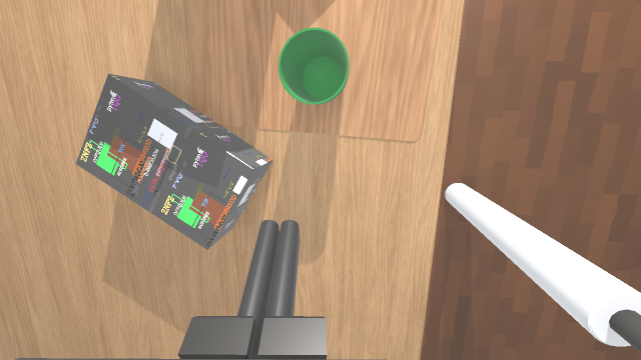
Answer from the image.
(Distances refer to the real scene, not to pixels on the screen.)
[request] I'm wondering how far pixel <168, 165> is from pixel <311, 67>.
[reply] 24 centimetres
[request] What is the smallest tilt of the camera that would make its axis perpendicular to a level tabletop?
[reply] 15 degrees
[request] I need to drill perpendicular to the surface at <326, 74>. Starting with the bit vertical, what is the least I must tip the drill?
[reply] 0 degrees
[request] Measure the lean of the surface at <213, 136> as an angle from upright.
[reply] 1 degree
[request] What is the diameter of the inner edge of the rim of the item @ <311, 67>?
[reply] 8 centimetres
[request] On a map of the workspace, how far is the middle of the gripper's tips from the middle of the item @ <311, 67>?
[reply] 11 centimetres
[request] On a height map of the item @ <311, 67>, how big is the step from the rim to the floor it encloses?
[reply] 9 centimetres
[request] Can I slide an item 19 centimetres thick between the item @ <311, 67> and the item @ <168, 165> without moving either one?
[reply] no
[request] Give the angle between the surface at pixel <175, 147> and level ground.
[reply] 0 degrees
